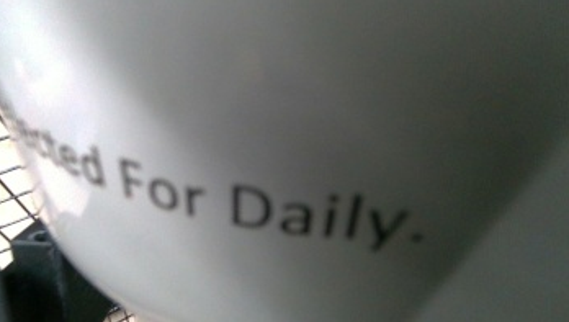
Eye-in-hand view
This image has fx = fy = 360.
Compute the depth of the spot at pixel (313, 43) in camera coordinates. 4.1 centimeters
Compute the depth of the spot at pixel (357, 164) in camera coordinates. 4.6 centimeters
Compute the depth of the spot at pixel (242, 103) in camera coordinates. 4.4 centimeters
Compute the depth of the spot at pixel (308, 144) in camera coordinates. 4.5 centimeters
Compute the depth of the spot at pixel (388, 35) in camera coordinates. 4.1 centimeters
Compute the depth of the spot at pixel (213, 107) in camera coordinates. 4.4 centimeters
